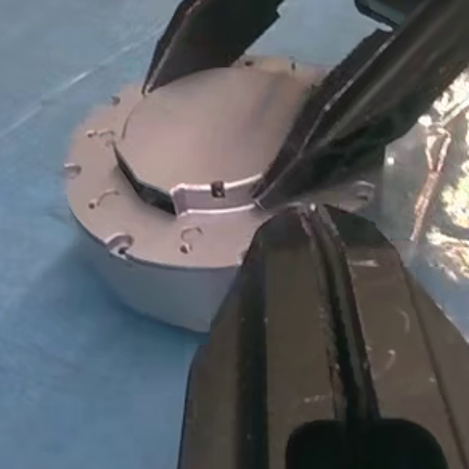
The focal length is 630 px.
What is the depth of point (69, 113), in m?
0.276
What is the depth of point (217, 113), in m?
0.182
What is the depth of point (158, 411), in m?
0.151
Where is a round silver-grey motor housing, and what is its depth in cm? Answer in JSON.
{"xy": [166, 164], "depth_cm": 16.9}
